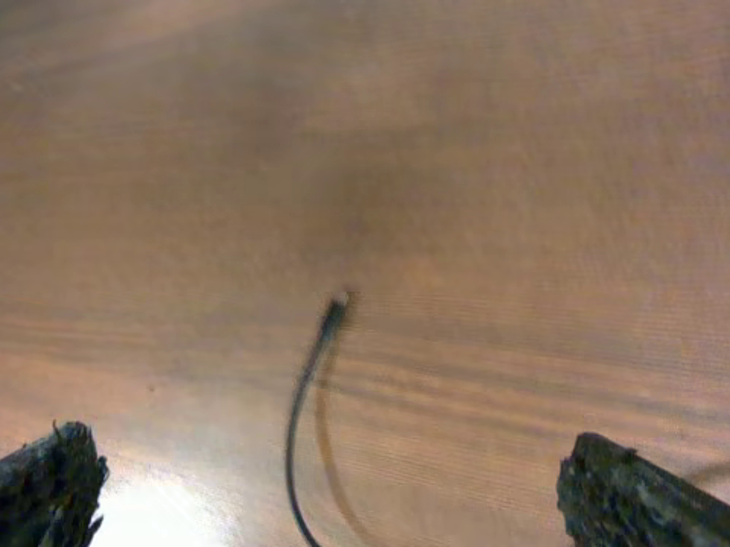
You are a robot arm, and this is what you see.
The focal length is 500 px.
pixel [140, 292] depth value: 36.1 centimeters.
sensor-to-pixel [704, 517] distance: 6.5 centimeters.
deeper of pixel [204, 234] and pixel [533, 304]: Pixel [204, 234].
pixel [604, 99] camera depth: 25.5 centimeters.
distance between pixel [704, 517] and pixel [604, 99]: 23.7 centimeters.
